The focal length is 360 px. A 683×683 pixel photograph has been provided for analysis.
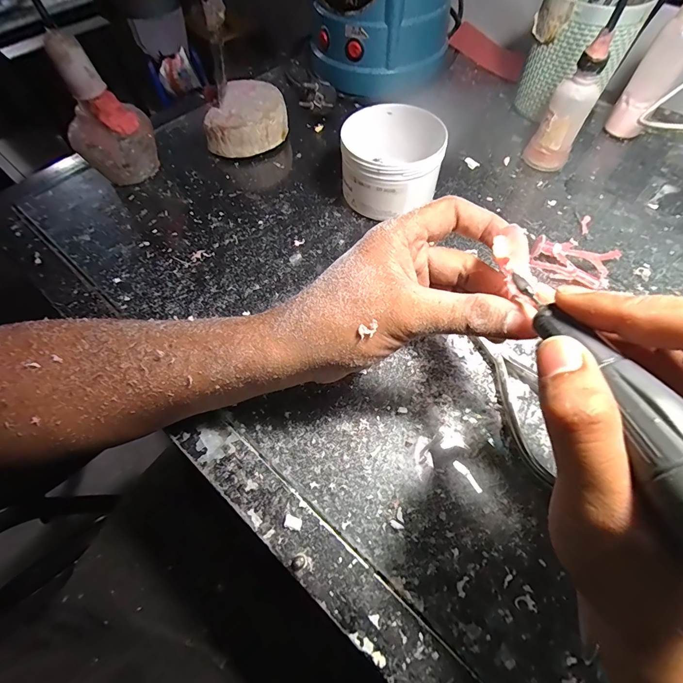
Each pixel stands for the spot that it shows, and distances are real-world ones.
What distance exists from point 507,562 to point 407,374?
127 mm

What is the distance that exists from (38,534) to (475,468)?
120.2 cm

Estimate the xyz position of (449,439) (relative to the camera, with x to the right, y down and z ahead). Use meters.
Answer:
(0.072, 0.066, 0.242)

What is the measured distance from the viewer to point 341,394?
25.9 cm

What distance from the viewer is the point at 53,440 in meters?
0.215

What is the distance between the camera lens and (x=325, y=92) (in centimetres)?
40.8

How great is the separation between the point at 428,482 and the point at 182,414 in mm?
162

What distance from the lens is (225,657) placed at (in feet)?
1.119

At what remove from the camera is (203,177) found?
38.6 cm

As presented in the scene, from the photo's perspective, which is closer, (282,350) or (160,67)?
(282,350)

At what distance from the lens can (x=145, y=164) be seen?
14.74 inches

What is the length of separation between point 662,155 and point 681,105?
115mm

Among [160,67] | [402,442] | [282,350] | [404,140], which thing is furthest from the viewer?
[160,67]

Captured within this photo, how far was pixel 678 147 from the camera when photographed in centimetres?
39.4

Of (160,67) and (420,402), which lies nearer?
(420,402)

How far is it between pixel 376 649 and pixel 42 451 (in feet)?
0.738

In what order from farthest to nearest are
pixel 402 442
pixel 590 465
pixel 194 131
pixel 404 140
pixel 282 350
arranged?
1. pixel 194 131
2. pixel 404 140
3. pixel 402 442
4. pixel 282 350
5. pixel 590 465

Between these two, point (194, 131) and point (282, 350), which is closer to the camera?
point (282, 350)

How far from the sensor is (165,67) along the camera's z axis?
705 millimetres

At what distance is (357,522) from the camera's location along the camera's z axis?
219mm

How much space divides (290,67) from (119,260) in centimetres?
36.5

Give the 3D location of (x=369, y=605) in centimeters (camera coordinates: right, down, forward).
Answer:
(1.5, 14.6, 20.0)

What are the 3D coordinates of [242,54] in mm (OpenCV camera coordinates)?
(-215, -625, 788)
